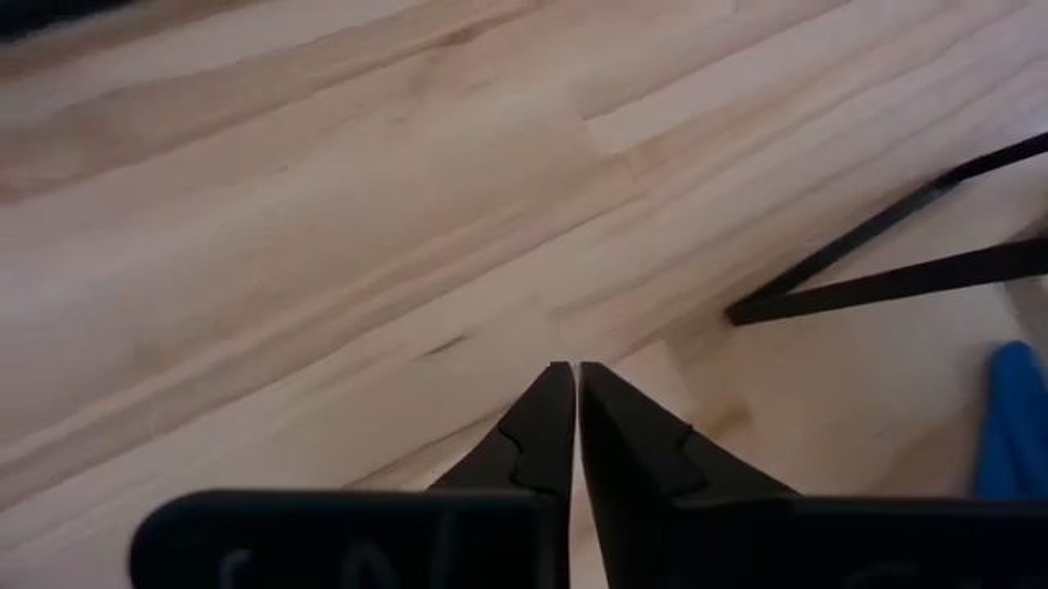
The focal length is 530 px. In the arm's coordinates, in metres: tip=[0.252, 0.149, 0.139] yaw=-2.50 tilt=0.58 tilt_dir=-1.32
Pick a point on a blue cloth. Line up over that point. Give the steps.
Blue cloth: pixel (1012, 452)
Going straight down, the gripper lands at: (474, 397)
Error right in the image ~ 0.317 m
Error up in the image ~ -0.032 m
Image right, in the arm's axes = (cos(yaw), sin(yaw)) = (cos(-2.50), sin(-2.50)) = (-0.801, -0.598)
Image up, in the arm's axes = (-sin(yaw), cos(yaw)) = (0.598, -0.801)
Move = error right * image right + error up * image up = 0.317 * (-0.801, -0.598) + (-0.032) * (0.598, -0.801) = (-0.273, -0.164) m
New position = tip + move = (0.252, 0.149) + (-0.273, -0.164) = (-0.021, -0.015) m
Length of the move = sqrt((-0.273)**2 + (-0.164)**2) = 0.318 m
Lined up before moving (within 0.02 m)? 0.318 >= 0.02, so no
